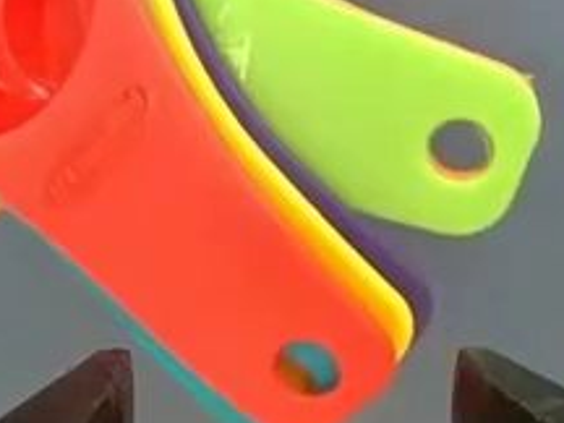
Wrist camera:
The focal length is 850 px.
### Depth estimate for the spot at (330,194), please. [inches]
approx. 5.8 in

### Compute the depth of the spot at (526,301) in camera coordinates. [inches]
approx. 7.4 in

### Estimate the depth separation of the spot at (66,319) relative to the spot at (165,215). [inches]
approx. 3.8 in

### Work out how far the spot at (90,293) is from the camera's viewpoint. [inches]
approx. 9.5 in

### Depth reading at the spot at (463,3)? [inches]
approx. 7.5 in

